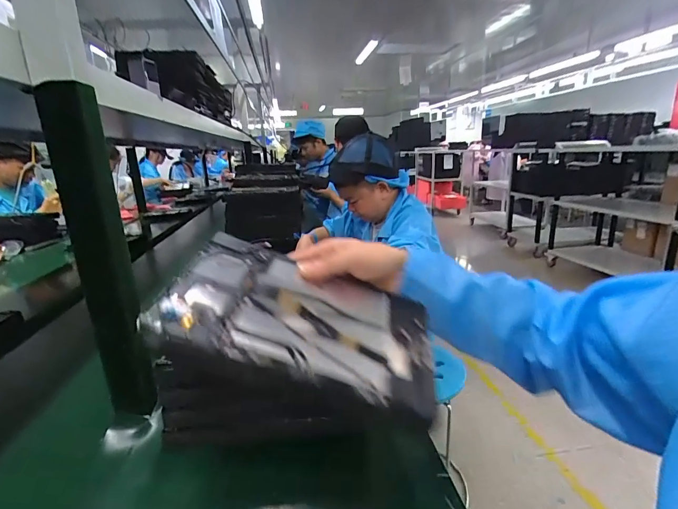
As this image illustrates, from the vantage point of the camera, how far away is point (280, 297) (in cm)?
34.1

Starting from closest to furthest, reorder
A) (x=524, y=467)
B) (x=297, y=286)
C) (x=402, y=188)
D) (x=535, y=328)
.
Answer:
(x=297, y=286) → (x=535, y=328) → (x=402, y=188) → (x=524, y=467)

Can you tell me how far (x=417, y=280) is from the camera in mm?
416

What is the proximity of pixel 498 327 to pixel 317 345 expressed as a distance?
231 mm

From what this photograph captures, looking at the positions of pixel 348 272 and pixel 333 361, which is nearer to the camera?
pixel 333 361

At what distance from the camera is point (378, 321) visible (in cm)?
36.5

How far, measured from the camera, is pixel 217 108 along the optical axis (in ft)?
5.454

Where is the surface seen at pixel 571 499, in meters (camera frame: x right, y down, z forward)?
(0.692, 0.728, 1.090)

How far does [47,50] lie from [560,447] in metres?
1.563

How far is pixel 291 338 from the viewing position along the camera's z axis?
12.27 inches

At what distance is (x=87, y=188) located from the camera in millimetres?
413

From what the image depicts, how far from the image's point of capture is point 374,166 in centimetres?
92.3

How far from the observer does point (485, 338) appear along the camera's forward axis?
16.92 inches

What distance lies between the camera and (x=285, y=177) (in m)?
1.404

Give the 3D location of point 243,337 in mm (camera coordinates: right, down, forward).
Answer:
(-77, 67, 296)

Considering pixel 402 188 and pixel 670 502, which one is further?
pixel 402 188

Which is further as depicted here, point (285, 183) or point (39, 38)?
point (285, 183)

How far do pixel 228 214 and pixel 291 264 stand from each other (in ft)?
3.161

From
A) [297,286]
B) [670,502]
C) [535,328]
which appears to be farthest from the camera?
[535,328]

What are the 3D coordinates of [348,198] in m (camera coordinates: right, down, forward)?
(0.026, -0.147, 0.961)

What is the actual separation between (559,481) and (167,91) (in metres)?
1.700

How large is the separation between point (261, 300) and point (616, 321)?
31.6cm
